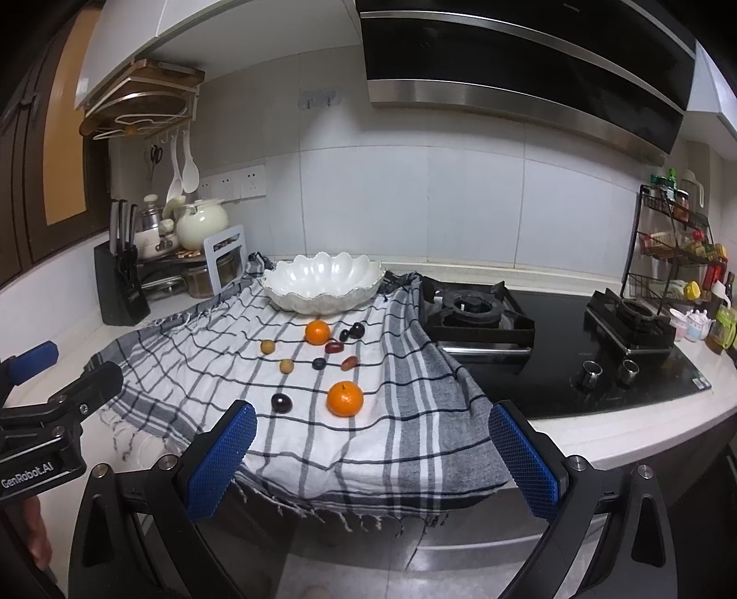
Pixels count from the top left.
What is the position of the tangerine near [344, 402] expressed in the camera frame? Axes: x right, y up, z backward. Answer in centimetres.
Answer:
(-3.5, -10.4, -33.5)
